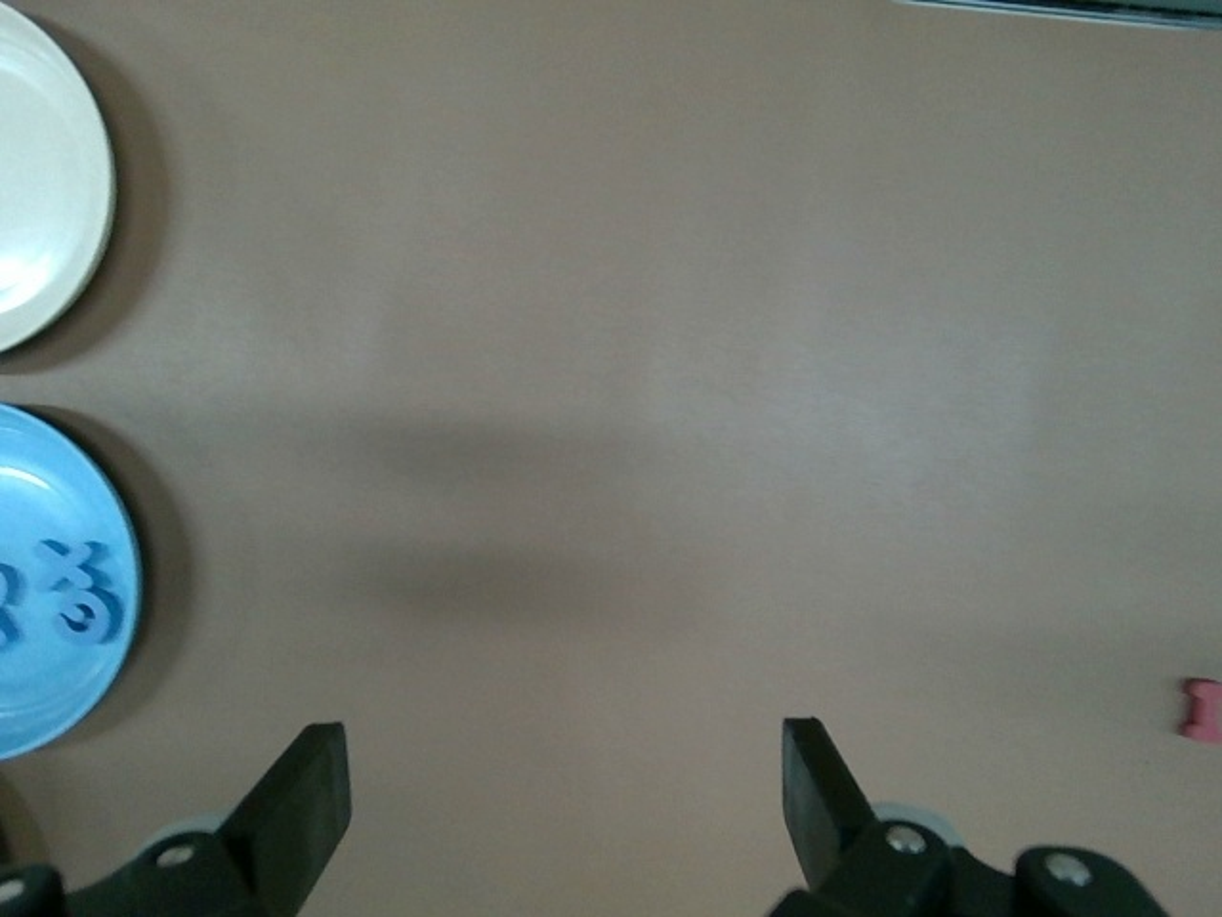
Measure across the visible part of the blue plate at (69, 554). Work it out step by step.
Actual span ≈ 15.3 cm
Edge pixels: (70, 442), (70, 728)
Apparent span = 728 − 442 = 286 px
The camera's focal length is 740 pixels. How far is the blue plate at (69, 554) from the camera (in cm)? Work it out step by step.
Distance from the camera = focal length × actual span / apparent span = 740 × 15.3 / 286 = 39.6 cm
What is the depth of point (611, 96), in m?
0.39
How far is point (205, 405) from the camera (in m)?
0.40
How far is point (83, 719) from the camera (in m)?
0.41
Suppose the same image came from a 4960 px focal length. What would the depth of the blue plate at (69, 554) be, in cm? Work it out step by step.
Distance from the camera = focal length × actual span / apparent span = 4960 × 15.3 / 286 = 265.3 cm
